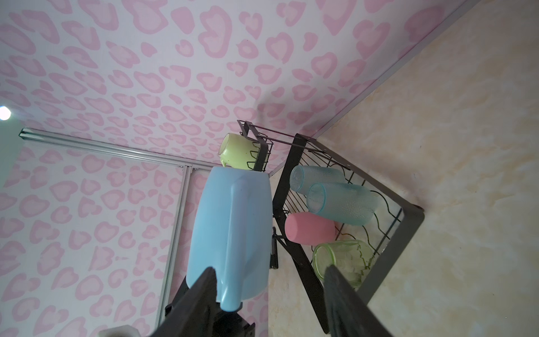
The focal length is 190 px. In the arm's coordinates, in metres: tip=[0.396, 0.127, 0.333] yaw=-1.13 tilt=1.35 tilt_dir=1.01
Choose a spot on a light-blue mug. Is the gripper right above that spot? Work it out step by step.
Light-blue mug: pixel (230, 227)
Where the gripper would land: (537, 275)
Offset right in the picture: about -0.040 m
Offset up in the picture: about 0.030 m
Picture right, in the arm's axes = (cos(yaw), sin(yaw)) = (cos(-1.13), sin(-1.13)) = (0.427, -0.904)
Picture up, in the arm's axes = (-sin(yaw), cos(yaw)) = (0.904, 0.427)
Move = offset right * picture right + offset up * picture up = -0.040 * (0.427, -0.904) + 0.030 * (0.904, 0.427) = (0.010, 0.049) m
Goal = tip + move = (0.396, 0.127) + (0.010, 0.049) = (0.406, 0.176) m
Distance to move = sqrt(0.010^2 + 0.049^2) = 0.050 m
Lined up (within 0.02 m)? 0.050 >= 0.02, so no
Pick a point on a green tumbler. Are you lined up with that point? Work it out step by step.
Green tumbler: pixel (344, 256)
Where the gripper would land: (537, 275)
Offset right in the picture: about -0.181 m
Offset up in the picture: about 0.030 m
Picture right, in the arm's axes = (cos(yaw), sin(yaw)) = (cos(-1.13), sin(-1.13)) = (0.427, -0.904)
Picture up, in the arm's axes = (-sin(yaw), cos(yaw)) = (0.904, 0.427)
Move = offset right * picture right + offset up * picture up = -0.181 * (0.427, -0.904) + 0.030 * (0.904, 0.427) = (-0.050, 0.176) m
Goal = tip + move = (0.396, 0.127) + (-0.050, 0.176) = (0.346, 0.303) m
Distance to move = sqrt((-0.050)^2 + 0.176^2) = 0.183 m
Lined up (within 0.02 m)? 0.183 >= 0.02, so no
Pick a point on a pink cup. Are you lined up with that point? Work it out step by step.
Pink cup: pixel (309, 227)
Where the gripper would land: (537, 275)
Offset right in the picture: about -0.269 m
Offset up in the picture: about 0.094 m
Picture right, in the arm's axes = (cos(yaw), sin(yaw)) = (cos(-1.13), sin(-1.13)) = (0.427, -0.904)
Picture up, in the arm's axes = (-sin(yaw), cos(yaw)) = (0.904, 0.427)
Move = offset right * picture right + offset up * picture up = -0.269 * (0.427, -0.904) + 0.094 * (0.904, 0.427) = (-0.030, 0.283) m
Goal = tip + move = (0.396, 0.127) + (-0.030, 0.283) = (0.366, 0.410) m
Distance to move = sqrt((-0.030)^2 + 0.283^2) = 0.285 m
Lined up (within 0.02 m)? 0.285 >= 0.02, so no
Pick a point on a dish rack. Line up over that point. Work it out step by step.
Dish rack: pixel (408, 222)
Where the gripper would land: (537, 275)
Offset right in the picture: about -0.079 m
Offset up in the picture: about 0.067 m
Picture right, in the arm's axes = (cos(yaw), sin(yaw)) = (cos(-1.13), sin(-1.13)) = (0.427, -0.904)
Picture up, in the arm's axes = (-sin(yaw), cos(yaw)) = (0.904, 0.427)
Move = offset right * picture right + offset up * picture up = -0.079 * (0.427, -0.904) + 0.067 * (0.904, 0.427) = (0.027, 0.100) m
Goal = tip + move = (0.396, 0.127) + (0.027, 0.100) = (0.423, 0.227) m
Distance to move = sqrt(0.027^2 + 0.100^2) = 0.104 m
Already lined up (within 0.02 m)? 0.104 >= 0.02, so no
